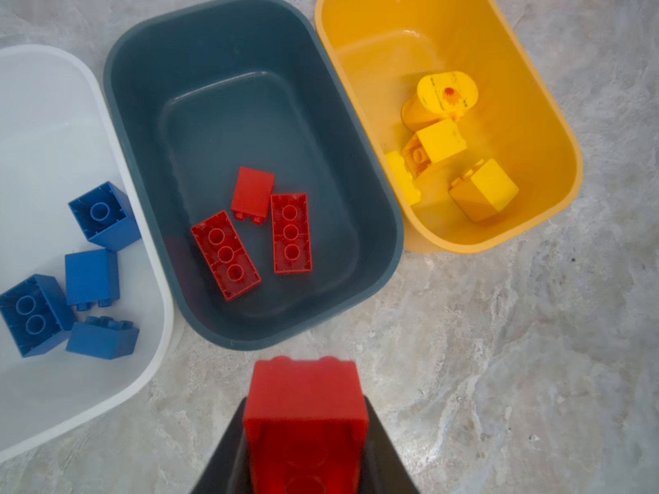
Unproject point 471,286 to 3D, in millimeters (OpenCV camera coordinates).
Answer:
(134, 36, 281)

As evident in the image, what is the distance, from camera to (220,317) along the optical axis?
206 mm

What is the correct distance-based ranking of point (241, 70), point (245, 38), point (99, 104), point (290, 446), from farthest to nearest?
point (241, 70)
point (245, 38)
point (99, 104)
point (290, 446)

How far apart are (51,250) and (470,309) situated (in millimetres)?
376

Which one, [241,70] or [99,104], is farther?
[241,70]

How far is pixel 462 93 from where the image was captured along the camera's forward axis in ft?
0.92

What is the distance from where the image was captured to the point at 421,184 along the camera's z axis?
0.29m

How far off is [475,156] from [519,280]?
0.12 metres

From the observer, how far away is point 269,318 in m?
0.23

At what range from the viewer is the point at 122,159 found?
17.6 centimetres

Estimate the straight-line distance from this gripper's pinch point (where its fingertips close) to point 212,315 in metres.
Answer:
0.13

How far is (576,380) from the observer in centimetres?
28.2

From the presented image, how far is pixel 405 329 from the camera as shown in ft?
0.85

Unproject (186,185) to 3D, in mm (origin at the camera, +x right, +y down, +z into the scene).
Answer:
(-132, -52, 242)

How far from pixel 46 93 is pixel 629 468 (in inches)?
23.09

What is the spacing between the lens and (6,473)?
180 mm

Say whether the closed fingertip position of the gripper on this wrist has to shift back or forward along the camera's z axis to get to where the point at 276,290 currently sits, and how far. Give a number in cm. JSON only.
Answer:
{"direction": "forward", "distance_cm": 14.6}

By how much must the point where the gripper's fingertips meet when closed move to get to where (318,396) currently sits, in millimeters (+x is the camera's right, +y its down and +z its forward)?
(7, -15, -18)

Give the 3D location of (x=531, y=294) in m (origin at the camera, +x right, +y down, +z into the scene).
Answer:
(0.195, 0.044, 0.291)

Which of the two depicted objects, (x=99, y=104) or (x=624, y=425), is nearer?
(x=99, y=104)

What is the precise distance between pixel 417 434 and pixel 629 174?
1.158ft

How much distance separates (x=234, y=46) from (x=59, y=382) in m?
0.30

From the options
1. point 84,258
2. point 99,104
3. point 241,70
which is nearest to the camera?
point 99,104

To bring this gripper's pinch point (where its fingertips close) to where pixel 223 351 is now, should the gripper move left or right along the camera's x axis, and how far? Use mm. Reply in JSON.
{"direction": "left", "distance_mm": 80}

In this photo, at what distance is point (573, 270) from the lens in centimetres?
30.5

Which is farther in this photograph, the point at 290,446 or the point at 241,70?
the point at 241,70

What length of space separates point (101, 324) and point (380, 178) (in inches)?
9.03
